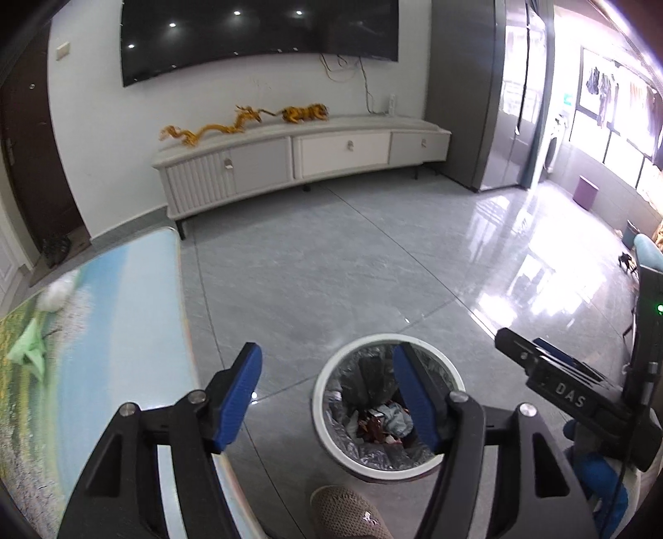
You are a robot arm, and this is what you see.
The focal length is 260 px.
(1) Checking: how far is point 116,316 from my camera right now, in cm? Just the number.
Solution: 20.5
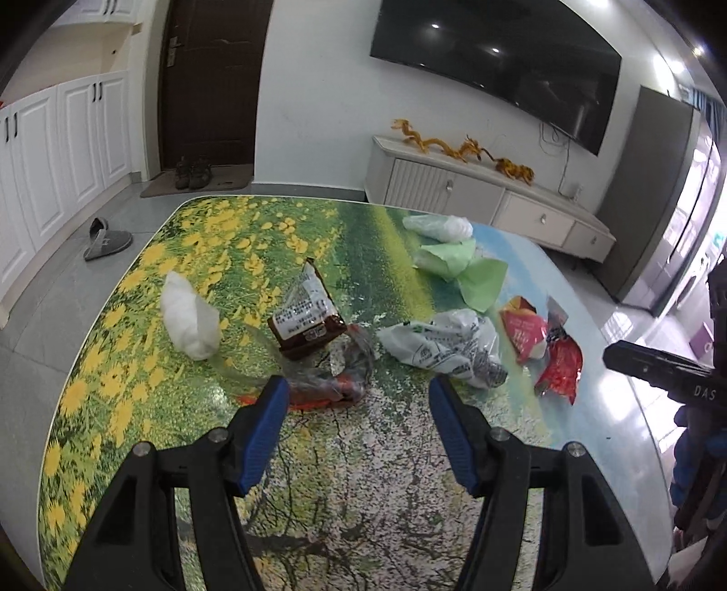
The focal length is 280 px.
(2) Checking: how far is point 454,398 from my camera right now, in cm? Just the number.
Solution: 9.5
